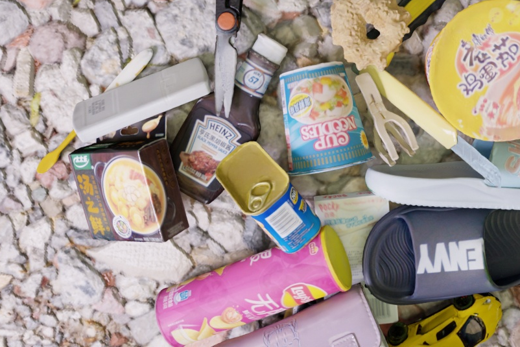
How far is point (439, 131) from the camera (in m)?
0.609
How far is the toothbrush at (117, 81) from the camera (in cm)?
67.3
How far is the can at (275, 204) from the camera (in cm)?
62.6
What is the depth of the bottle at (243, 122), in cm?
66.0
